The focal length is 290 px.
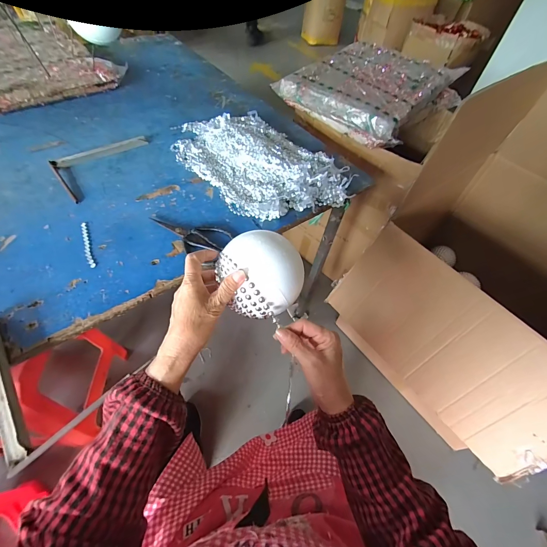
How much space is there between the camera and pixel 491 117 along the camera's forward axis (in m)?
1.072

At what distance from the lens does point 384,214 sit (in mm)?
1022

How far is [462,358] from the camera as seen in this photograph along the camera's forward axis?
73.5 cm

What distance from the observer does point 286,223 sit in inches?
24.99

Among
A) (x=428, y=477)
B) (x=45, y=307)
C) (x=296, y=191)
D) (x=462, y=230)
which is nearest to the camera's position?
(x=45, y=307)

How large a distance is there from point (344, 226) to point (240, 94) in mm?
607

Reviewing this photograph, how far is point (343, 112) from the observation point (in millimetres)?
786

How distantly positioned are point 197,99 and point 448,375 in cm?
111.2

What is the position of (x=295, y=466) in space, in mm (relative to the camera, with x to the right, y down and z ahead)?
(42, 362, 547)

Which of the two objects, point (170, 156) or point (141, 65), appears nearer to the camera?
point (170, 156)

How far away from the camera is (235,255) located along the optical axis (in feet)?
1.144

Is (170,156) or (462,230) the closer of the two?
(170,156)

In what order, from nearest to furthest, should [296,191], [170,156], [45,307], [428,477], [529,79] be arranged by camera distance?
[45,307] < [296,191] < [170,156] < [529,79] < [428,477]

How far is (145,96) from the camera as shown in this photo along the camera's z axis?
937mm

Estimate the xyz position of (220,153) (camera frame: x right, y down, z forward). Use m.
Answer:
(-0.134, -0.306, 0.743)

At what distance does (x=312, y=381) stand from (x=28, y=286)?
493 mm

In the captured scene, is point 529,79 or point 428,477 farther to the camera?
point 428,477

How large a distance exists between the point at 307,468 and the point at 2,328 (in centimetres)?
55.1

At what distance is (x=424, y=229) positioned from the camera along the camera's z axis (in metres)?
1.428

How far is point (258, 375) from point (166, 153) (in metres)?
0.815

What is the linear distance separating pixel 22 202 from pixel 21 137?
29.0 centimetres

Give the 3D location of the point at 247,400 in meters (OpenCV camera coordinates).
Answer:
(-0.097, 0.473, 1.091)

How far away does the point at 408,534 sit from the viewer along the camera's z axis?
283 mm
